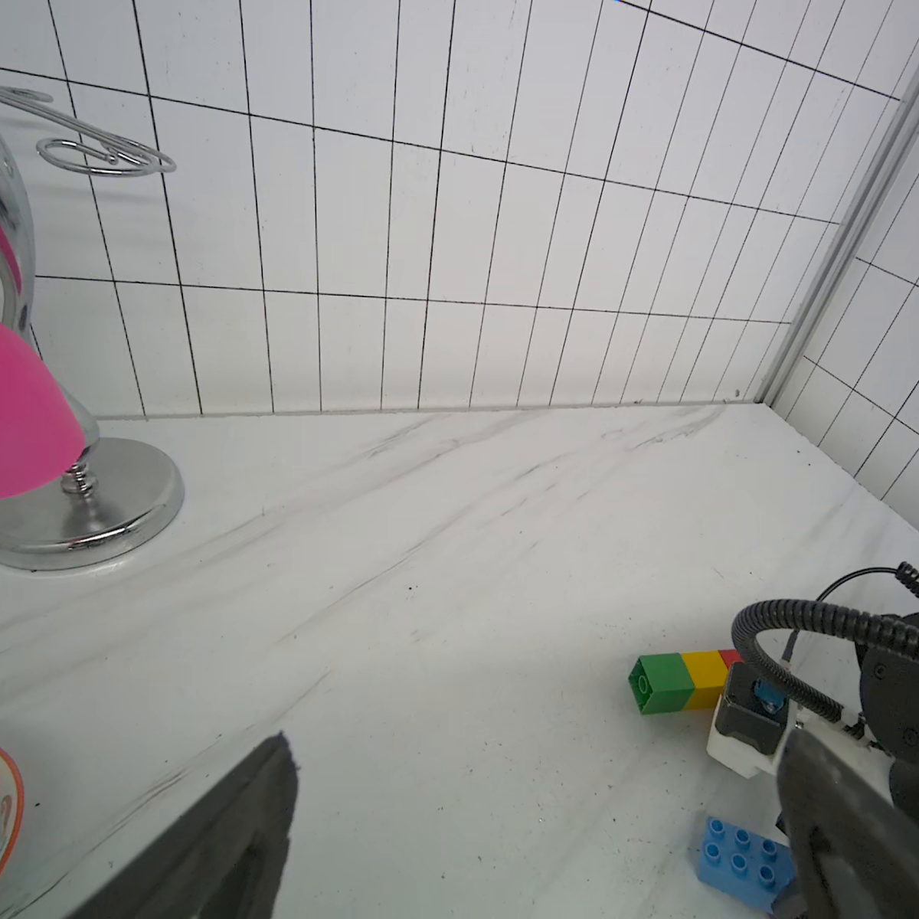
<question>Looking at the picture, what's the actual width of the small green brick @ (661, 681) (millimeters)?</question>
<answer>49 mm</answer>
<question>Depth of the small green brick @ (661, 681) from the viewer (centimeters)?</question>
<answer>41.0 cm</answer>
